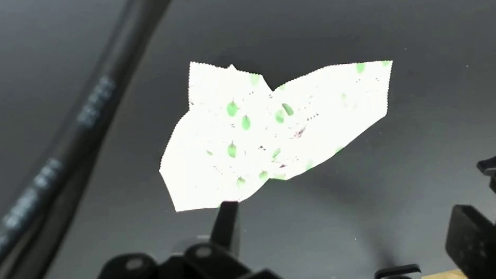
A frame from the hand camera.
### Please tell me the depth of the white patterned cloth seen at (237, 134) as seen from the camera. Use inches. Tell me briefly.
The range from the camera to the white patterned cloth seen at (237, 134) is 17.6 inches.

